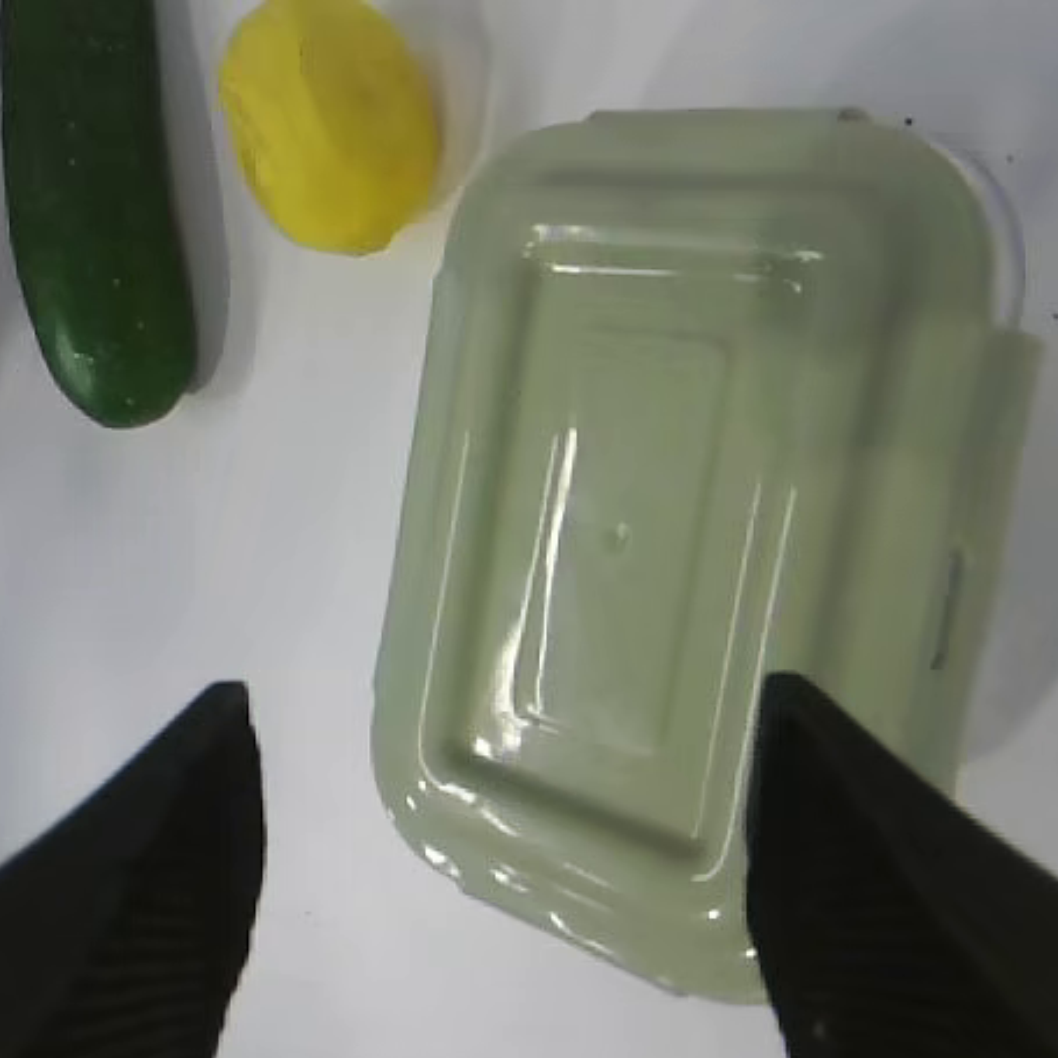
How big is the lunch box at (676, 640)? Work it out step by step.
True size: about 15.0 cm
Edges: (615, 963), (777, 111)
Size in the image = sqrt((777 - 615)^2 + (963 - 111)^2) = 867 px
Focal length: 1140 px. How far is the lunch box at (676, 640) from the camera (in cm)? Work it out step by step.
Distance from the camera = focal length * true size / size in the image = 1140 * 15.0 / 867 = 19.7 cm
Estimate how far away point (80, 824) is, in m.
0.09
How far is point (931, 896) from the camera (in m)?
0.08
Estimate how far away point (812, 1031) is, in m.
0.10
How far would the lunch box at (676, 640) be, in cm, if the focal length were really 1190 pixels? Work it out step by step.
Distance from the camera = focal length * true size / size in the image = 1190 * 15.0 / 867 = 20.6 cm
